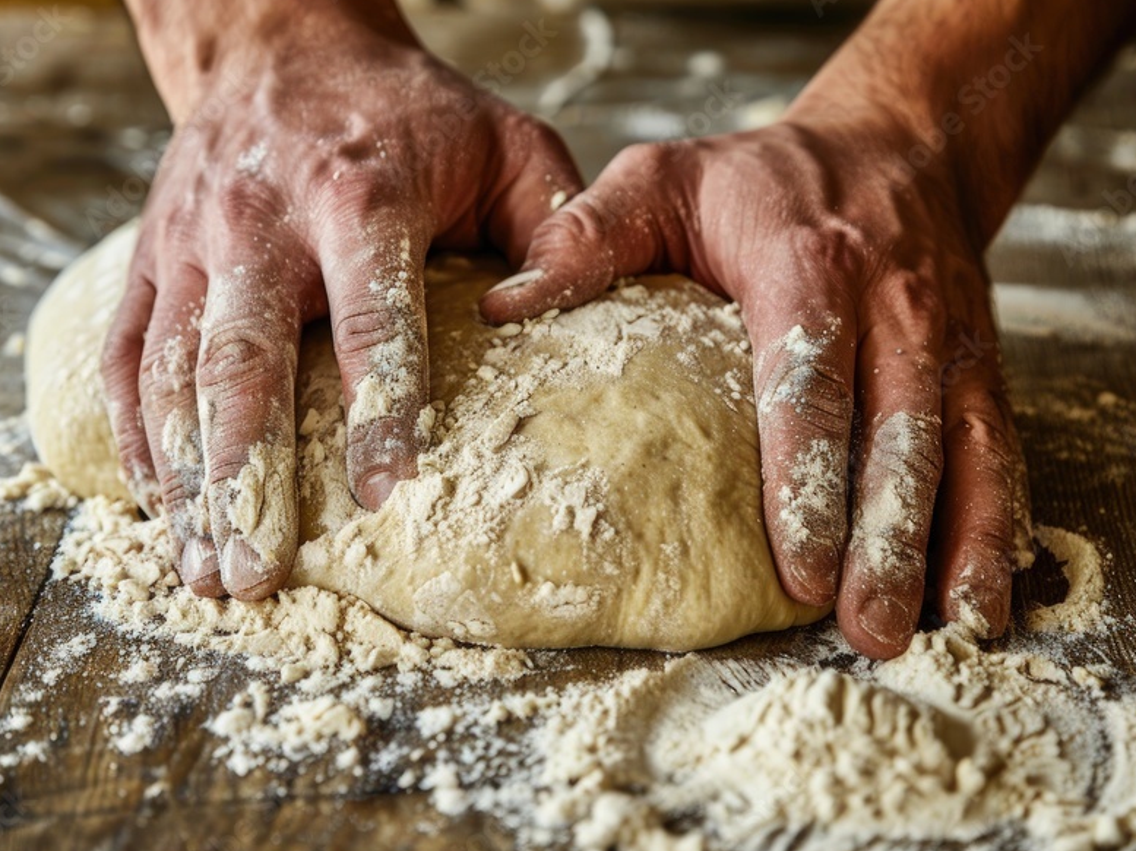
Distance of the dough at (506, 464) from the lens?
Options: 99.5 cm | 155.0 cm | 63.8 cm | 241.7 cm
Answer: 63.8 cm
